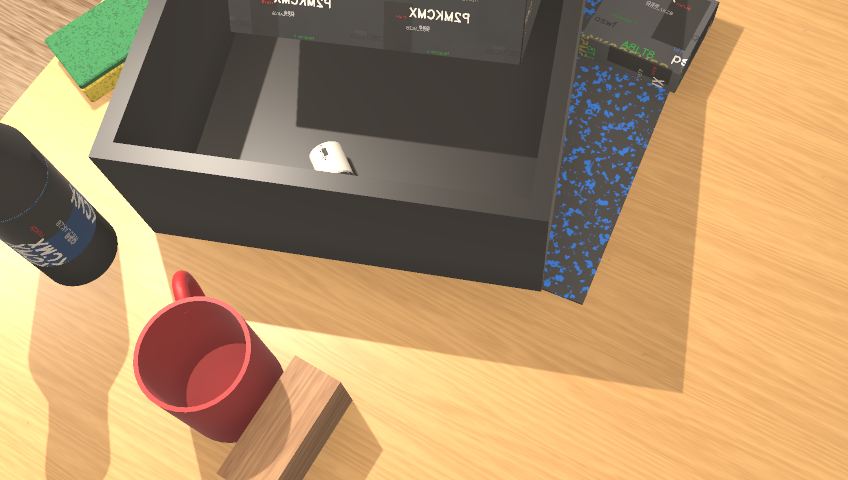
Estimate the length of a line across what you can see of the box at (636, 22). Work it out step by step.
Actual size: about 8.4 cm
Edge pixels: (598, 7), (698, 48)
Size in pixels = sqrt((698 - 598)^2 + (48 - 7)^2) = 108 px
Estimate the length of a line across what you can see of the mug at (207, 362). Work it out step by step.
Actual size: about 8.9 cm
Edge pixels: (148, 322), (264, 400)
Size in pixels = sqrt((264 - 148)^2 + (400 - 322)^2) = 140 px
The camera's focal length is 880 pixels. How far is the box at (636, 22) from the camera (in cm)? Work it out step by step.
Distance = focal length * actual size / size in pixels = 880 * 8.4 / 108 = 68.4 cm
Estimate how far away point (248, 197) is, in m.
0.584
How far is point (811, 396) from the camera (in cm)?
59.2
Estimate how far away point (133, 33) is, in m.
0.730
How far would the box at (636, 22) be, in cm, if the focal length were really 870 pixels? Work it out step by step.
Distance = focal length * actual size / size in pixels = 870 * 8.4 / 108 = 67.7 cm
